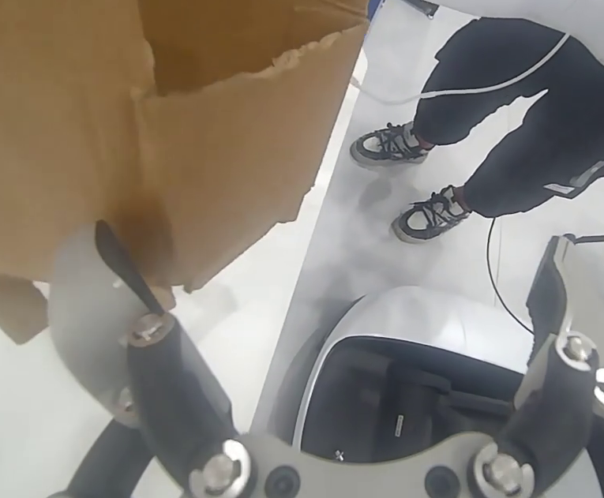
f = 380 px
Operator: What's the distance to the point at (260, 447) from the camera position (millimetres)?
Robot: Around 70 mm.
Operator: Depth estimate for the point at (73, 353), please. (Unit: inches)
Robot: Close to 3.4 in.
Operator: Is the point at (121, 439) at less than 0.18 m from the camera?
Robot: yes
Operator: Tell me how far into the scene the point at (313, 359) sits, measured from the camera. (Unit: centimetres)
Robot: About 85.6 cm from the camera.
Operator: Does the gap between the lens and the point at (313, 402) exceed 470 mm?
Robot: yes
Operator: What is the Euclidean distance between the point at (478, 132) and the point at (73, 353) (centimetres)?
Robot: approx 168.9 cm
